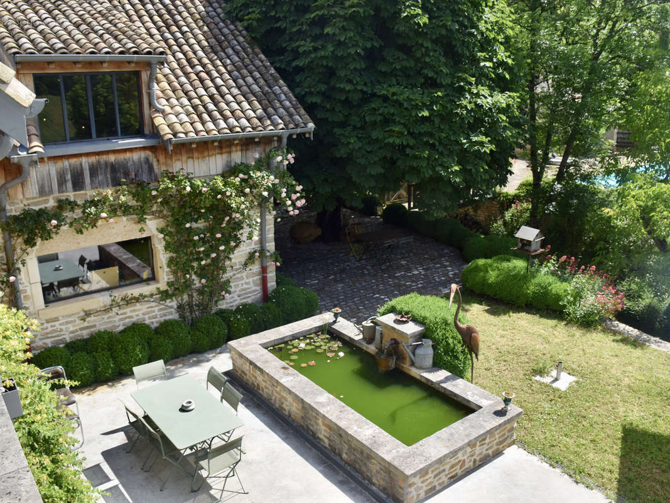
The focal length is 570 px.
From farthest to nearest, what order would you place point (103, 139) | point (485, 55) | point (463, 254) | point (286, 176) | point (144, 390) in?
point (463, 254), point (485, 55), point (286, 176), point (103, 139), point (144, 390)

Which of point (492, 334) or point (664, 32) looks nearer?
point (492, 334)

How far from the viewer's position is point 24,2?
35.7ft

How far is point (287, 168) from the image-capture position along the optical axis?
48.5 feet

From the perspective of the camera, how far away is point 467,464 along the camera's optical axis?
8.13 meters

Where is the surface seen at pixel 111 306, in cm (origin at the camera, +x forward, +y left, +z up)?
(1105, 430, -106)

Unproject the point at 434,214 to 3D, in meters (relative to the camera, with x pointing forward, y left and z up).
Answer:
(14.55, -2.53, 0.93)

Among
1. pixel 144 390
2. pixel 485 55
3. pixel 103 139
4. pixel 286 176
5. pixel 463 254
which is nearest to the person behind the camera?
pixel 144 390

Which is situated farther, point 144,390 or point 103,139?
point 103,139

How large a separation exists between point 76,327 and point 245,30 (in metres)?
7.76

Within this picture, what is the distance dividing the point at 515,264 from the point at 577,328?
2494 millimetres

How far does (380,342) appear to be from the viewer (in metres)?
10.4

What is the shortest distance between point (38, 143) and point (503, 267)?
10.8m

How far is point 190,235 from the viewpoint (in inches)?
448

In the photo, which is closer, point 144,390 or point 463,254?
point 144,390

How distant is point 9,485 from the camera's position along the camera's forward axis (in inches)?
124

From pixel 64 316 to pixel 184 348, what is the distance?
7.41 ft

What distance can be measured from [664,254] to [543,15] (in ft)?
25.9

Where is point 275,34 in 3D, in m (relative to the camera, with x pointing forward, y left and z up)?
(14.32, 1.47, 5.39)

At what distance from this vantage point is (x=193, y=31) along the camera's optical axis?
12.7m

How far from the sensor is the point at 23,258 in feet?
32.4

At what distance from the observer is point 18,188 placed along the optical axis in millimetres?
9519

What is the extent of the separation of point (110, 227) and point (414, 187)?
26.8 feet
